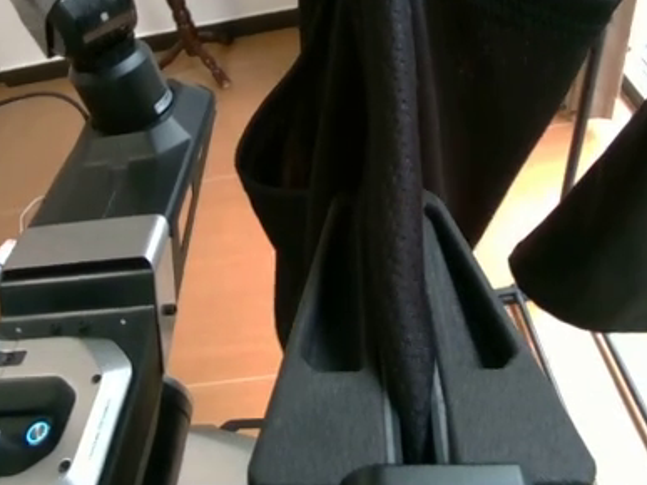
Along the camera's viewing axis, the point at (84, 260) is 46 cm out.
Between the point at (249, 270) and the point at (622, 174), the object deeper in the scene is the point at (249, 270).
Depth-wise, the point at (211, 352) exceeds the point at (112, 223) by 89 cm.
